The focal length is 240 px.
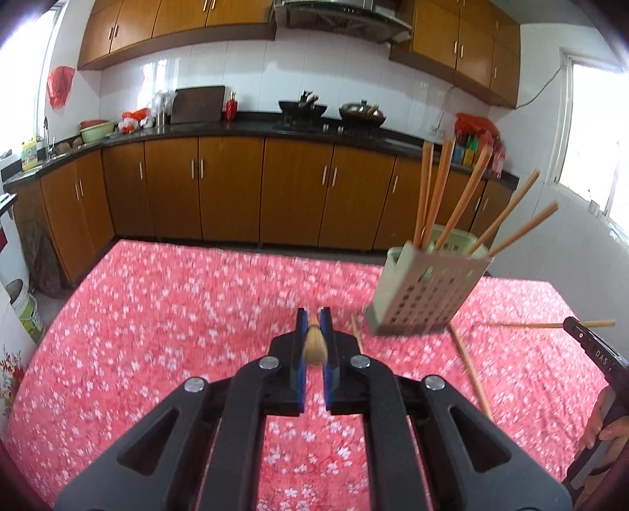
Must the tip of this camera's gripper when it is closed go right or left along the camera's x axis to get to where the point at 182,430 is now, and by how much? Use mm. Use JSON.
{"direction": "left", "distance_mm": 35}

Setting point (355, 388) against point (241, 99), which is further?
point (241, 99)

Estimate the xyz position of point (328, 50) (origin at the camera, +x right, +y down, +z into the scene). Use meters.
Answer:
(0.111, -1.538, 1.311)

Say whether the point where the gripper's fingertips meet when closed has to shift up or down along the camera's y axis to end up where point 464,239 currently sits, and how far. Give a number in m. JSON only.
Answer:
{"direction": "up", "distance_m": 0.059}

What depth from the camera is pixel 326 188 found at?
4.522 feet

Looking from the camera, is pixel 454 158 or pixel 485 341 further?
pixel 454 158

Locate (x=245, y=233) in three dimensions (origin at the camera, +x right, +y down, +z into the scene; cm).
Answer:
(-43.6, -14.7, 149.5)

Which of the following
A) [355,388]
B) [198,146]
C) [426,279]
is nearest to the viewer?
[355,388]

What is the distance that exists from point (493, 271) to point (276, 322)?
2.158 metres

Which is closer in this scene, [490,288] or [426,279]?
[426,279]

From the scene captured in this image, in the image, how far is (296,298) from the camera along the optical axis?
353 millimetres

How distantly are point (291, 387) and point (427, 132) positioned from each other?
221.1 centimetres

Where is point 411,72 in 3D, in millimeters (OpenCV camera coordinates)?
(795, -1492, 1413)

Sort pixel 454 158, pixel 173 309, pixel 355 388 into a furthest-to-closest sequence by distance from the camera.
pixel 454 158 > pixel 173 309 > pixel 355 388

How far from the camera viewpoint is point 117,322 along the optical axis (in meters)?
0.243

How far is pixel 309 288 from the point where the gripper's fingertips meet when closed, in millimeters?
243

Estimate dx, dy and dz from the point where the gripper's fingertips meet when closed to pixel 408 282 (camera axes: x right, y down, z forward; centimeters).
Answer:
(10.7, -0.6, 12.6)

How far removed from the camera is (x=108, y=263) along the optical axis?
32.8 cm

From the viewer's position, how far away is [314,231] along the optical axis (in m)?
1.538

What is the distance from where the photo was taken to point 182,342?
251 mm

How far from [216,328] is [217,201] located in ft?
4.048

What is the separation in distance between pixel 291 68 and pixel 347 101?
0.500m

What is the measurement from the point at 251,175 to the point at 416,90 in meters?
1.516

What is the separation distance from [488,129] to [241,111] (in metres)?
2.027

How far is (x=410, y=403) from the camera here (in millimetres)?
64

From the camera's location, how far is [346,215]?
4.897 ft

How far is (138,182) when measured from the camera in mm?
1195
